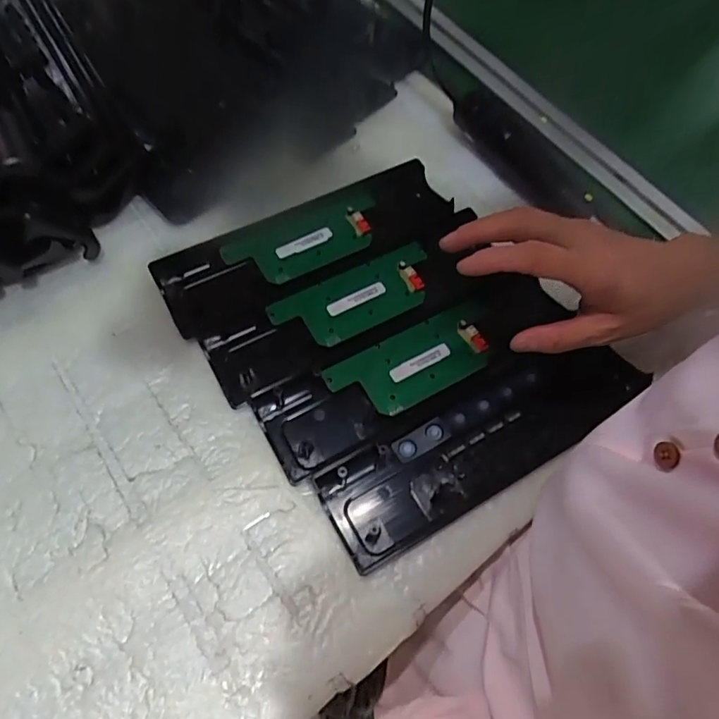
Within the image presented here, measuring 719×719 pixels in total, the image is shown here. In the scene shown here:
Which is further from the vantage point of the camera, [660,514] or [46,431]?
[46,431]

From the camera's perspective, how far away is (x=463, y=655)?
0.353m

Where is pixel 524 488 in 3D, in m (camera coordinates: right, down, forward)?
(0.112, 0.087, 0.351)

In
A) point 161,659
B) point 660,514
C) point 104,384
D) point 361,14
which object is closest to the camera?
point 660,514

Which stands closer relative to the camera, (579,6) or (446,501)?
(446,501)

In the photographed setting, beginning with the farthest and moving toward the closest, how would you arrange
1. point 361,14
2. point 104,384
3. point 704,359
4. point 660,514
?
1. point 361,14
2. point 104,384
3. point 704,359
4. point 660,514

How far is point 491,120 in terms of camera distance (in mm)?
477

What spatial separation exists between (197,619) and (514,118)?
494 mm

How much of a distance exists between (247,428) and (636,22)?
3.624 ft

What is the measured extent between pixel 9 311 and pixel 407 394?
0.310m

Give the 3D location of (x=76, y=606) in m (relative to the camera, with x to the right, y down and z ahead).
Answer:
(-0.170, 0.148, 0.311)

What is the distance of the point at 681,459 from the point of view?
21.0cm

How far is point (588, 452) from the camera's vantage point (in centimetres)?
25.5

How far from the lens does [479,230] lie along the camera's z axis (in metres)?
0.314

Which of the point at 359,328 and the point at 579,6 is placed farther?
the point at 579,6

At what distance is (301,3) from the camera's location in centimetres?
55.7

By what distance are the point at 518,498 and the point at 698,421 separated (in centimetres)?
16.0

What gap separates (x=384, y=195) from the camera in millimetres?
453

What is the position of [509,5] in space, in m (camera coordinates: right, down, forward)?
(0.220, -0.517, 0.758)

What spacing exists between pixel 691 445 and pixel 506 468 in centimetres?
15.5

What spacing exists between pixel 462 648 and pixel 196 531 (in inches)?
7.76

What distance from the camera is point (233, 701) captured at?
0.962 feet

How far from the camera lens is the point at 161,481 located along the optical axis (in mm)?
347
